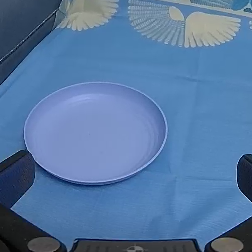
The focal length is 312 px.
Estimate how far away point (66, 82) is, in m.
0.543
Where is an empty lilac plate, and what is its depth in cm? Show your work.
Position in the image: (39, 136)
Edges: (23, 139), (167, 128)
Size in the image = √((167 − 23)² + (139 − 128)²) = 144 px
True size ≈ 19.9 cm
Distance = focal length × true size / size in the image = 312 × 19.9 / 144 = 43.1 cm
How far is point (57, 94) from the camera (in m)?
0.478
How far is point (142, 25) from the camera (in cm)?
71.7
